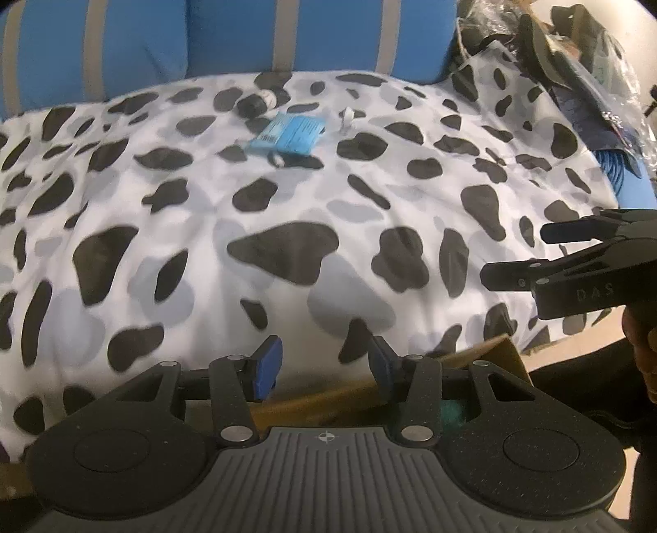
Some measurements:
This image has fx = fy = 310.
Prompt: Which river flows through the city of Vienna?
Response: The Danube flows through Vienna.

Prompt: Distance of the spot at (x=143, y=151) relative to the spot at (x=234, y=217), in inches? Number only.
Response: 7.7

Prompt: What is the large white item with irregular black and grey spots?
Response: A spotted fabric cover

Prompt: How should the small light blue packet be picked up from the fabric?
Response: Grip it gently by its edges so that it is neither crushed nor torn, and avoid pinching the fabric beneath it.

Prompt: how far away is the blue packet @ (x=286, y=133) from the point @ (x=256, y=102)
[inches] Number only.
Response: 4.0

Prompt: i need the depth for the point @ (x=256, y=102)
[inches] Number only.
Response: 16.7

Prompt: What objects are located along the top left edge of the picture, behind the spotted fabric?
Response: Blue cushions with grey stripes

